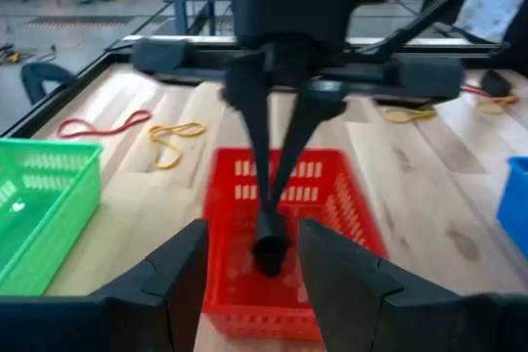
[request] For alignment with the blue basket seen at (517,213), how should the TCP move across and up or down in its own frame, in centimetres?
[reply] Aligning the claw with the blue basket seen at (517,213) in gripper coordinates takes 22.1 cm to the right and 5.6 cm down.
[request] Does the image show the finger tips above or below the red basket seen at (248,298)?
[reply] The finger tips appear above the red basket seen at (248,298) in the image.
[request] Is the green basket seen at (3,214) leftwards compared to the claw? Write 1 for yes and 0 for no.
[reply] 1
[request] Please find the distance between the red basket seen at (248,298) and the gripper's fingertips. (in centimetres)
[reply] 13.3 cm.
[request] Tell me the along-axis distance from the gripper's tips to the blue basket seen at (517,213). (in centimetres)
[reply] Roughly 13.0 cm ahead of the tips.
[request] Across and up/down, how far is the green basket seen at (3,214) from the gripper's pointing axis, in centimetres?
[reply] The alignment correction needed for the green basket seen at (3,214) in gripper coordinates is 22.1 cm to the left and 7.7 cm down.
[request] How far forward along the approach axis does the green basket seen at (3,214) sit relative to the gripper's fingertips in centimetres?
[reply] Something like 16.8 cm.
